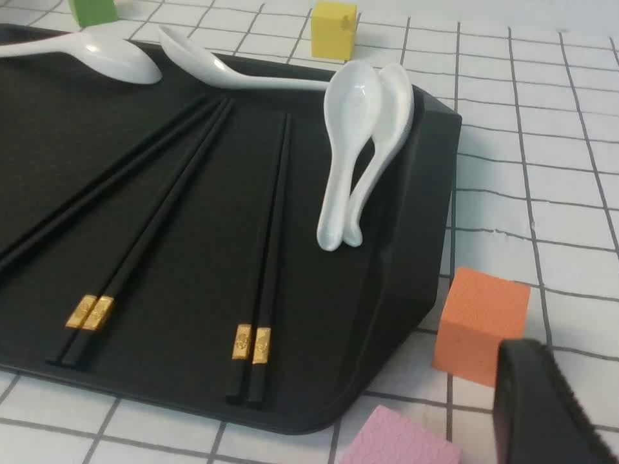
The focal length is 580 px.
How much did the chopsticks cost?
The photo can't tell us that.
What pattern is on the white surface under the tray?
A grid of dark lines
Which one is farther, camera-wise: the pink block at pixel (403,441) or pixel (68,289)? Answer in JSON.
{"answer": "pixel (68,289)"}
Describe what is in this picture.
A black tray holding white spoons and black chopsticks sits on a white surface with grid lines, with several colorful blocks around it.
